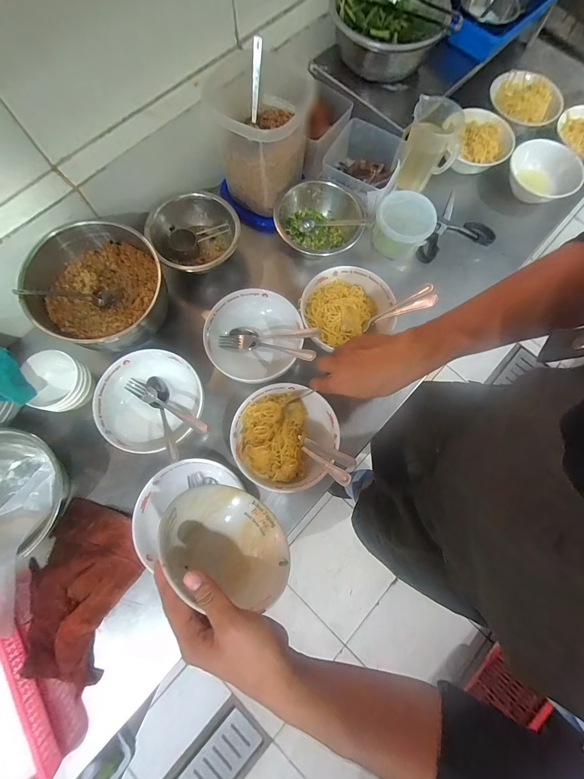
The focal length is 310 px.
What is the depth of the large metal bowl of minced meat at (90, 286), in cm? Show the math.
Opposite edges: (14, 290), (167, 291)
True size ≈ 26.1 cm
Size in pixels = √((167 − 14)² + (291 − 290)²) = 153 px
Depth = focal length × true size / size in pixels = 310 × 26.1 / 153 = 52.9 cm
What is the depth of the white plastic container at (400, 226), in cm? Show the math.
Opposite edges: (403, 190), (403, 263)
True size ≈ 14.8 cm
Size in pixels = 263 − 190 = 73 px
Depth = focal length × true size / size in pixels = 310 × 14.8 / 73 = 62.8 cm
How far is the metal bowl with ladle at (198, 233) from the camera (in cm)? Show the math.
Opposite edges: (144, 232), (240, 232)
True size ≈ 18.7 cm
Size in pixels = 240 − 144 = 96 px
Depth = focal length × true size / size in pixels = 310 × 18.7 / 96 = 60.4 cm
